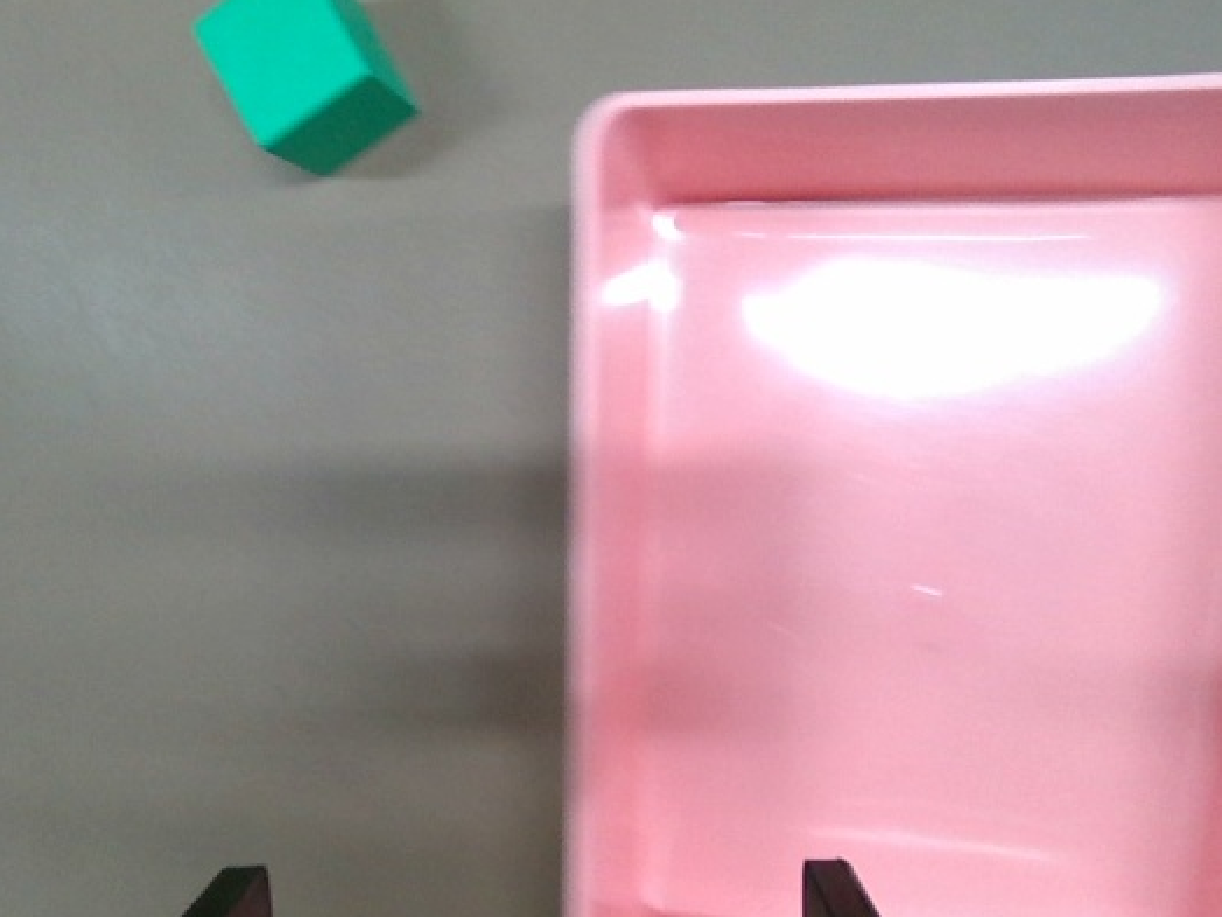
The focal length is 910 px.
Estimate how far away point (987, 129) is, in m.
0.260
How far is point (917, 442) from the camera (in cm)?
34.3
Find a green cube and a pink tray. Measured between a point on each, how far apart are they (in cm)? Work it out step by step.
Green cube: at (304, 68), depth ~ 30.9 cm
Pink tray: at (957, 428), depth ~ 33.9 cm
Difference in the image plane ~ 26.6 cm
Depth difference = 33.9 - 30.9 = 3.0 cm
Straight-line distance = sqrt(difference in the image plane**2 + depth difference**2) = sqrt(26.6**2 + 3.0**2) = 26.8 cm
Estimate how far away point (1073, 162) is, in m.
0.284
